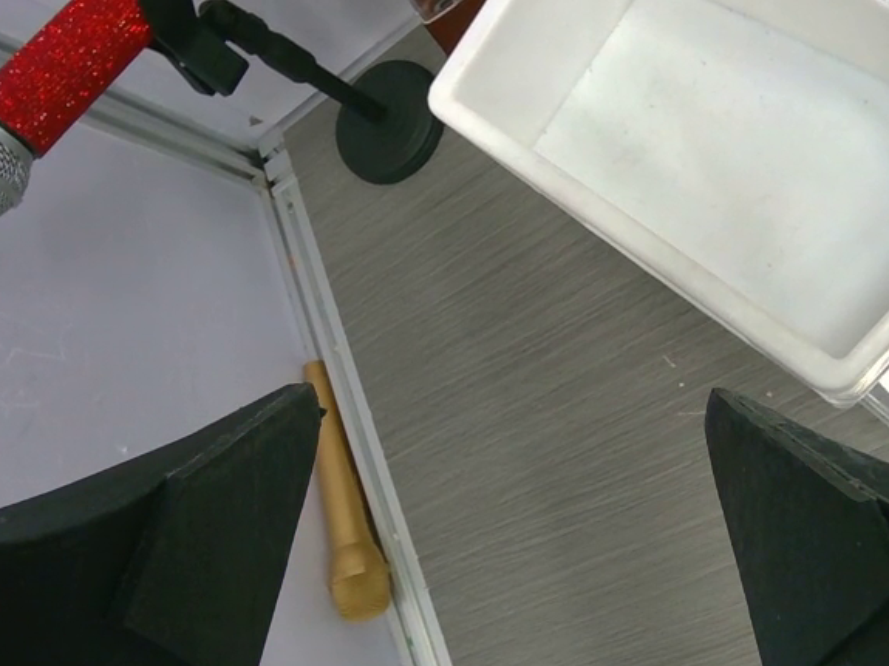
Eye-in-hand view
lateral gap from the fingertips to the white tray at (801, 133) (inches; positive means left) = -4
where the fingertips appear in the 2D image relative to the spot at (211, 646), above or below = above
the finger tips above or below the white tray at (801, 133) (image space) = below
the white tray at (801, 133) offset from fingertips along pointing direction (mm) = 121
